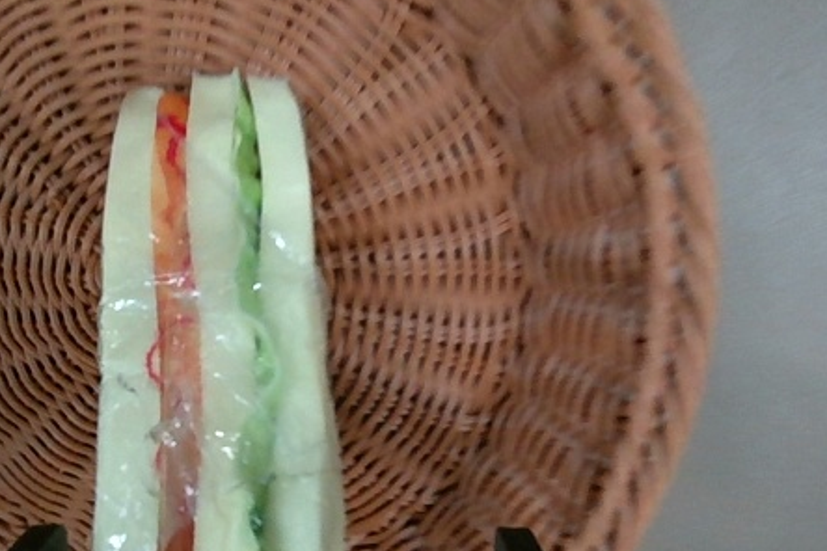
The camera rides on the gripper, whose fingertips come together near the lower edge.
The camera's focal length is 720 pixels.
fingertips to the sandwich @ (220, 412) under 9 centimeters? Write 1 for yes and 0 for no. 1
